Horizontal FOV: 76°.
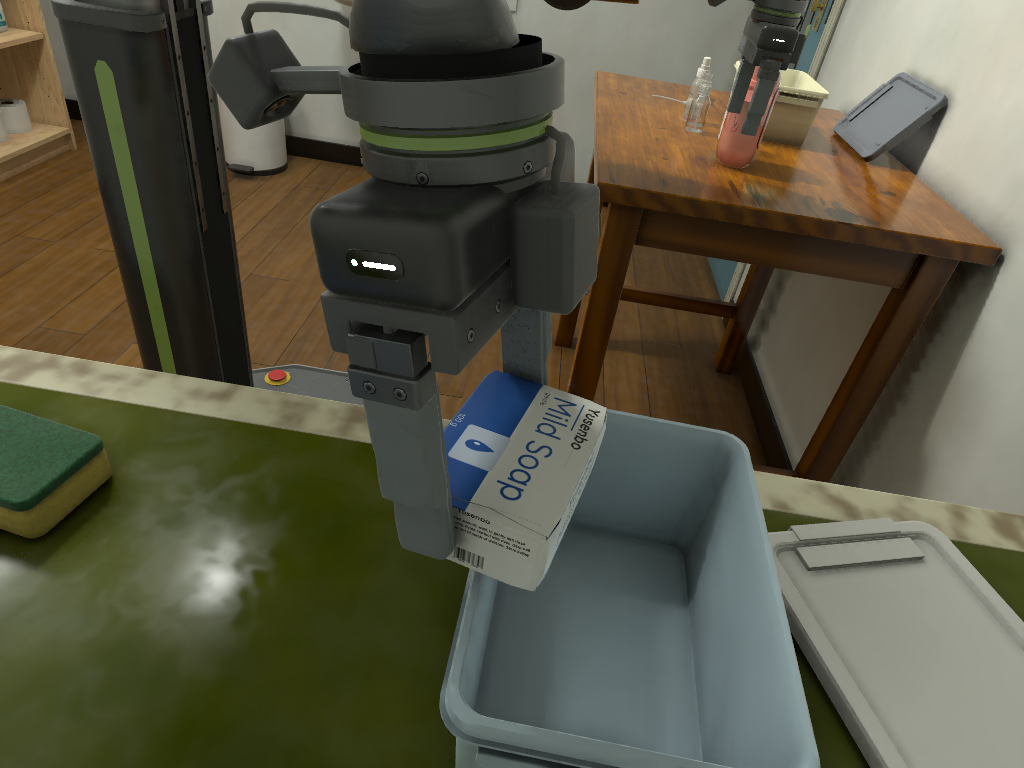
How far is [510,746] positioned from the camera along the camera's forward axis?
246 mm

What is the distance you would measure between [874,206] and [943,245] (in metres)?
0.12

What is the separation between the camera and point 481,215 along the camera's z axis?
0.19 m

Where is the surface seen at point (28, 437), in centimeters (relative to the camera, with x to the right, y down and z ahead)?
(-30.6, 3.4, 41.8)

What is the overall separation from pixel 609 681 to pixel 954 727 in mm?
191

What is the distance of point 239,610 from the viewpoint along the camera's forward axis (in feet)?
1.24

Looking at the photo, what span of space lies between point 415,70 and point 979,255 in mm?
1060

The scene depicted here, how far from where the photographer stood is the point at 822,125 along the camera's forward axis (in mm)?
1442

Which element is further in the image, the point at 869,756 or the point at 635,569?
the point at 635,569

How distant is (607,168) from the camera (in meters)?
1.01

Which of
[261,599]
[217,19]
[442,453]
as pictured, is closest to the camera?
[442,453]

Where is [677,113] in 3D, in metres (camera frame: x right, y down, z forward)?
(0.340, -0.555, 1.356)

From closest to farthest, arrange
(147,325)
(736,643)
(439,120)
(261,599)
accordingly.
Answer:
1. (439,120)
2. (736,643)
3. (261,599)
4. (147,325)

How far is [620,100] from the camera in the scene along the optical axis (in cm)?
138.2

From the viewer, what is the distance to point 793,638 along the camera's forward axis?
1.348 feet

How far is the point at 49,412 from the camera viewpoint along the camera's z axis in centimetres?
48.2

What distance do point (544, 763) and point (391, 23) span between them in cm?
25.4

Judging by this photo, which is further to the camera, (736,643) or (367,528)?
(367,528)

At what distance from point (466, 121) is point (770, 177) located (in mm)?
1040

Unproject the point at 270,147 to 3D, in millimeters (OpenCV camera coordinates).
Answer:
(-977, -957, 2675)

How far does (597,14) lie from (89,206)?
6.488ft

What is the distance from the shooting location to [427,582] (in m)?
0.41

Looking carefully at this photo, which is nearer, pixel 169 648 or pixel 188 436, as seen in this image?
pixel 169 648
